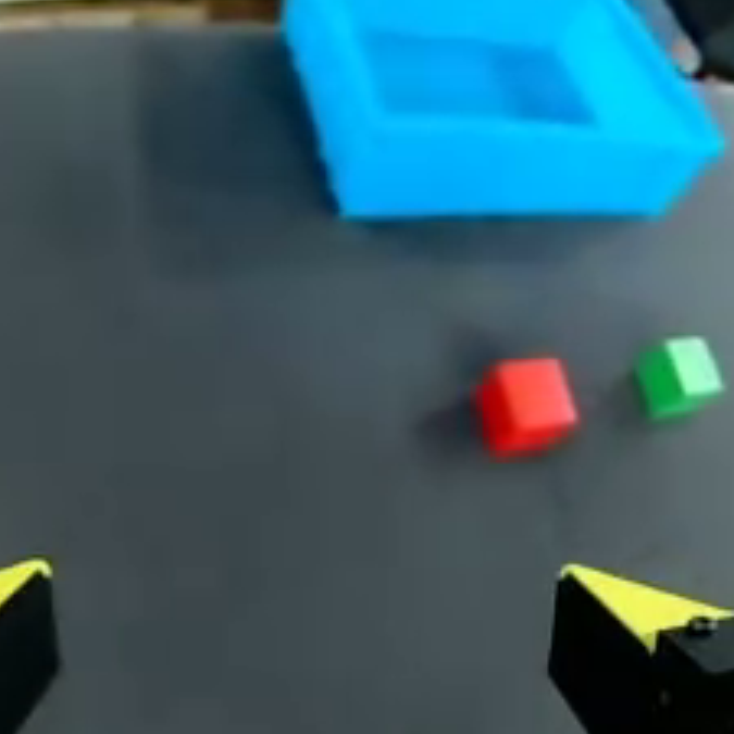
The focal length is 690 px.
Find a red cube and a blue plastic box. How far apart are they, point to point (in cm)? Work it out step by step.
Red cube: at (523, 396), depth ~ 27.6 cm
Blue plastic box: at (481, 79), depth ~ 42.2 cm
Difference in the image plane ~ 19.1 cm
Depth difference = 42.2 - 27.6 = 14.6 cm
Distance = sqrt(difference in the image plane**2 + depth difference**2) = sqrt(19.1**2 + 14.6**2) = 24.0 cm
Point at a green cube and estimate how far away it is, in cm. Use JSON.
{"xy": [676, 373], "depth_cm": 30.3}
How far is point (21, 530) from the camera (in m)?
0.230
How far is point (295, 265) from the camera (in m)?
0.319
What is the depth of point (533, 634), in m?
0.252
